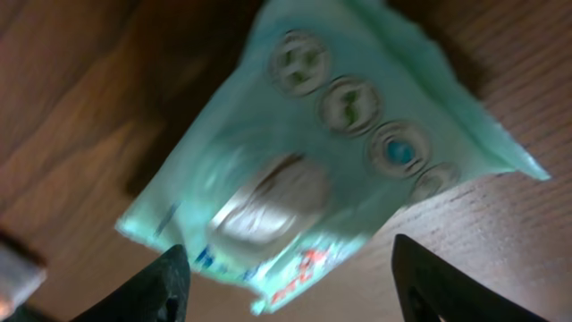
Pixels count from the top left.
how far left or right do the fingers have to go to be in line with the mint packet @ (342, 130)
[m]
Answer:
About 0.014 metres to the right, I think.
